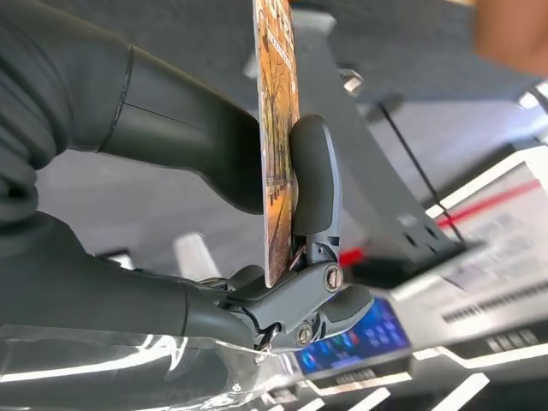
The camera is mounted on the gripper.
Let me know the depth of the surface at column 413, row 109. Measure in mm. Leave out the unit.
2665
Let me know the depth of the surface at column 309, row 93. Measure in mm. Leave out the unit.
1280
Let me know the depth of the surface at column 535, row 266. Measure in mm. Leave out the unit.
5075
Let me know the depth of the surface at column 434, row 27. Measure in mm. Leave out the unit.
1890
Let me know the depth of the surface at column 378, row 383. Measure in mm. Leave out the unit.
7206
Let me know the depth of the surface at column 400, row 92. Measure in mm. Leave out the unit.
2358
